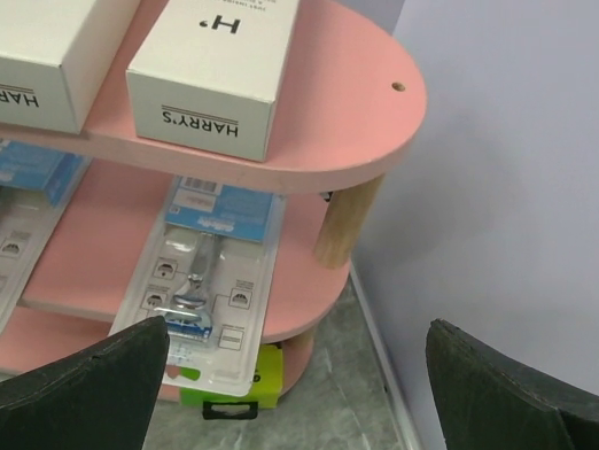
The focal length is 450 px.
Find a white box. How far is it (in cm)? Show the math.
Location: (204, 74)
Edges: (138, 51), (281, 81)
Size in pixels = √((281 - 138)² + (81 - 51)²) = 146 px
Actual size ≈ 5.6 cm
Distance = focal length · actual size / size in pixels = 450 · 5.6 / 146 = 17.3 cm
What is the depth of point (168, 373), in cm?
30.7
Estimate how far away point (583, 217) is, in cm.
31.9
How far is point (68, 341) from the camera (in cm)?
47.2
